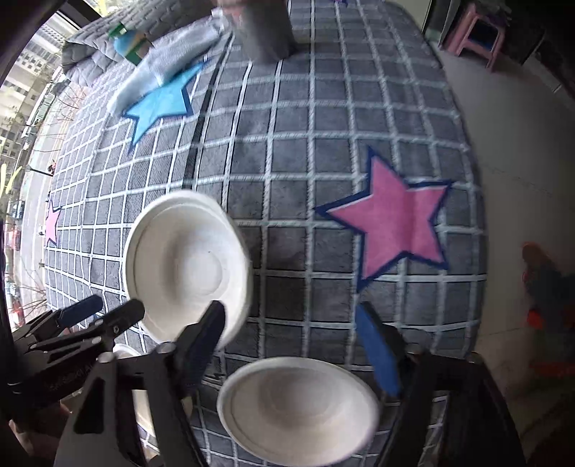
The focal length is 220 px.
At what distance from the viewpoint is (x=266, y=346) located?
0.652 feet

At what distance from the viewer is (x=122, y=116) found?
0.804 ft

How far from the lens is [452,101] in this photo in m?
0.17

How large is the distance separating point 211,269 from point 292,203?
3.97 inches

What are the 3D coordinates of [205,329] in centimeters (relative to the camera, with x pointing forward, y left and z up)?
(8.5, 3.7, -3.6)

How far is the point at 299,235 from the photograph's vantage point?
0.639 ft

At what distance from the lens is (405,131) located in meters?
0.18

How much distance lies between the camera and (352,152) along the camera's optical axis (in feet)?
0.62

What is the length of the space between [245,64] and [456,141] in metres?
0.27

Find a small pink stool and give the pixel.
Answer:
(478, 32)

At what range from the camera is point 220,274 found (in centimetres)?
20.6

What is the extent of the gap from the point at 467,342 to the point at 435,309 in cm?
6.8

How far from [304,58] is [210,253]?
254 mm

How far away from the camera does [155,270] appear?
20.3cm

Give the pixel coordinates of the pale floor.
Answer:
(514, 151)

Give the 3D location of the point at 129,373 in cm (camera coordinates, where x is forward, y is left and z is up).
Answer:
(6.0, 6.5, -5.1)
